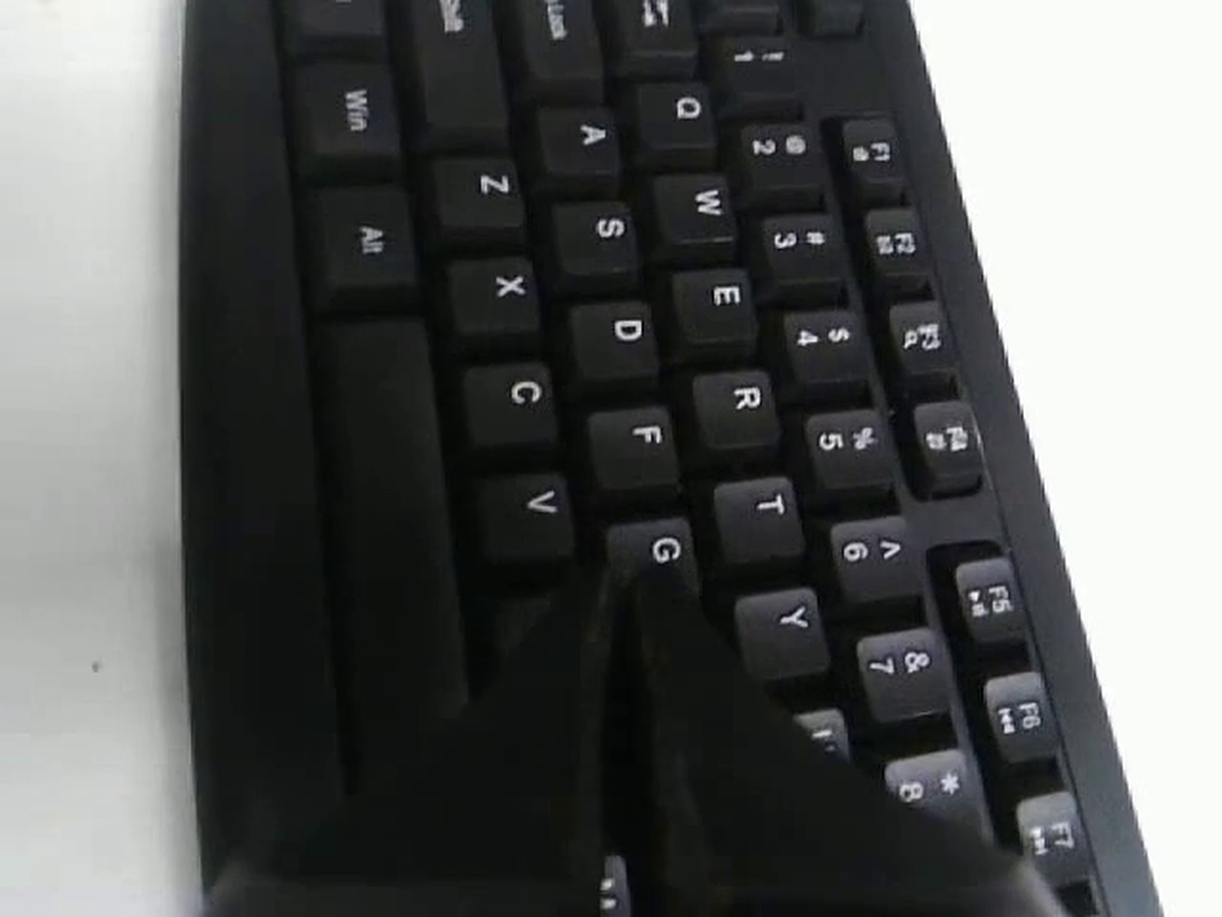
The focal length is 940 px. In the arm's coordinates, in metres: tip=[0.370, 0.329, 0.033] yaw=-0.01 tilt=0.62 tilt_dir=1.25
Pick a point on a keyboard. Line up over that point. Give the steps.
Keyboard: at (566, 285)
Where the gripper would land: (580, 676)
Gap right in the picture: about -0.004 m
Gap up in the picture: about 0.065 m
Picture right, in the arm's axes = (cos(yaw), sin(yaw)) = (cos(-0.01), sin(-0.01)) = (1.000, -0.010)
Picture up, in the arm's axes = (-sin(yaw), cos(yaw)) = (0.010, 1.000)
Move = gap right * picture right + gap up * picture up = -0.004 * (1.000, -0.010) + 0.065 * (0.010, 1.000) = (-0.003, 0.065) m
New position = tip + move = (0.370, 0.329) + (-0.003, 0.065) = (0.367, 0.394) m
Length of the move = sqrt((-0.003)^2 + 0.065^2) = 0.065 m
Lined up before the move (within 0.02 m)? 0.065 >= 0.02, so no
